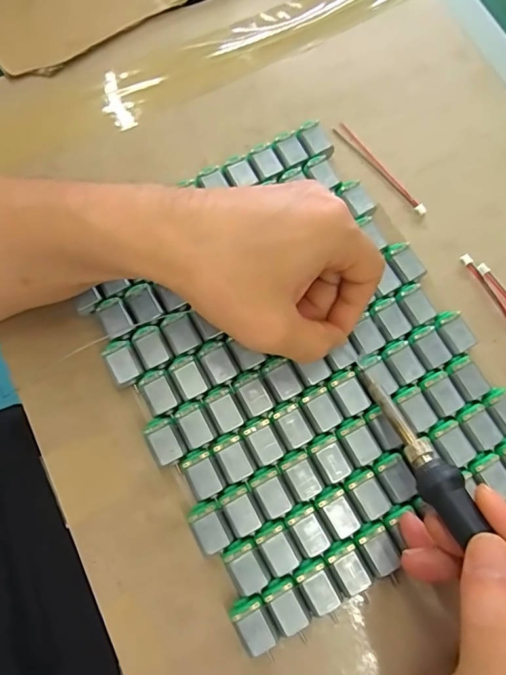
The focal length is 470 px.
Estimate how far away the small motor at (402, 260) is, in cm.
31.0
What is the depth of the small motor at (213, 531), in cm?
26.7
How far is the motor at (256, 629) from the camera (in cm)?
25.3
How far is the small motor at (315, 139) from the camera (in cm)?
33.4
